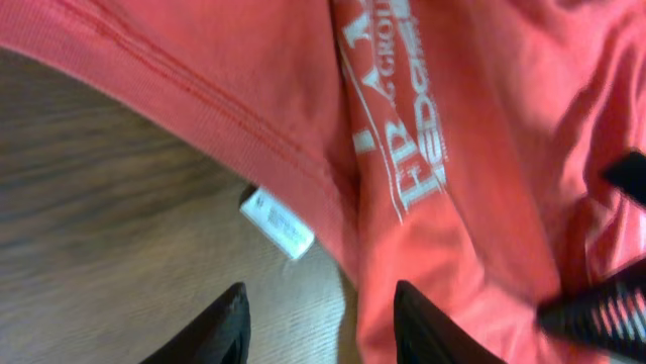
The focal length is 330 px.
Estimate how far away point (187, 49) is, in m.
0.120
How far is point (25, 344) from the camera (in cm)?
10.0
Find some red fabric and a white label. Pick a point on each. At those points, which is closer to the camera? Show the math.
Red fabric: at (488, 87), depth ~ 19.5 cm
White label: at (270, 215), depth ~ 13.5 cm
Depths: 13.5 < 19.5
Closer to the camera: white label
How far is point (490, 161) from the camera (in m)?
0.197
